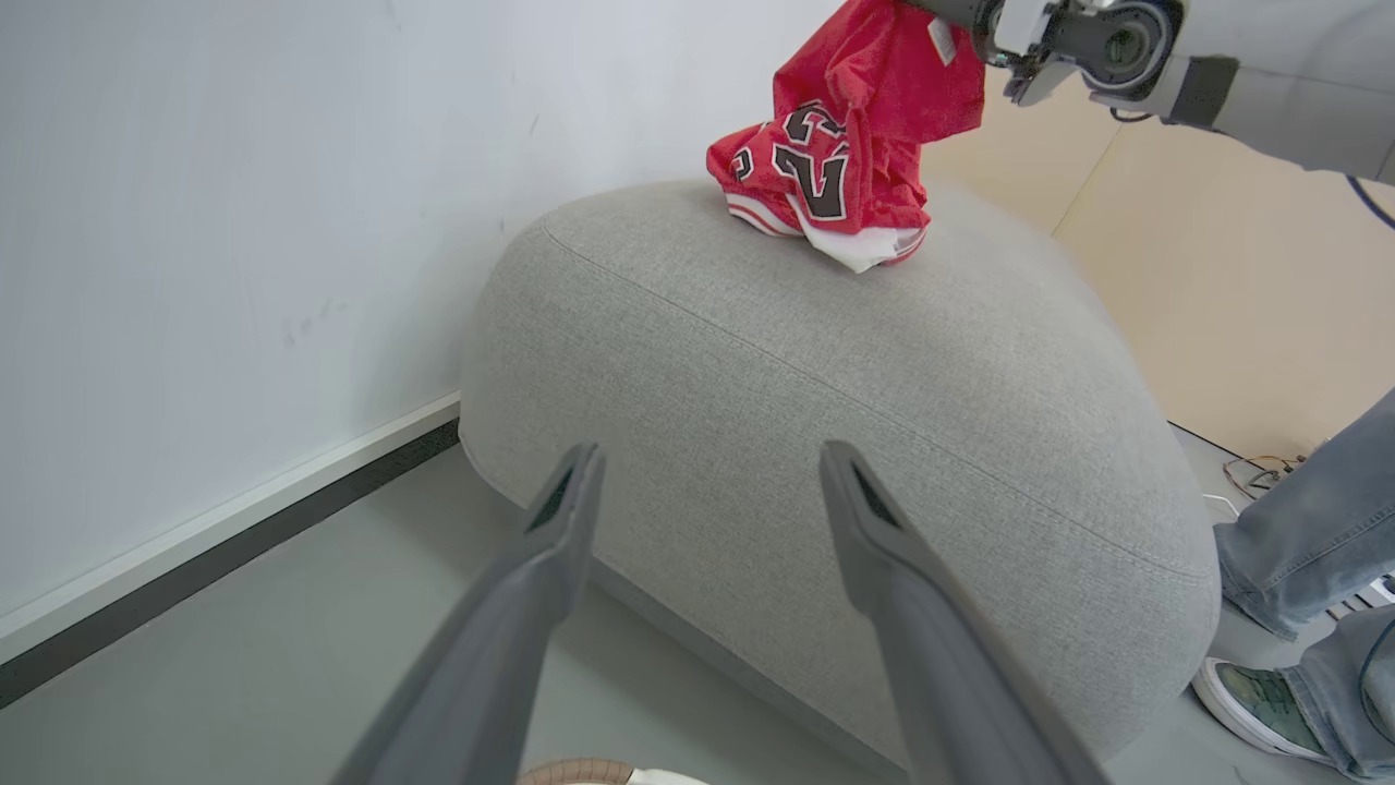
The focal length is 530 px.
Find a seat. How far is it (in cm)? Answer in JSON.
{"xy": [873, 436], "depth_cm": 31.6}
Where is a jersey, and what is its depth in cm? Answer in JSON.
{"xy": [838, 164], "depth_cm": 36.1}
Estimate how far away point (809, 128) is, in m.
0.369
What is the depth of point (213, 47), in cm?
27.2
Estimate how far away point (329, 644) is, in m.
0.420
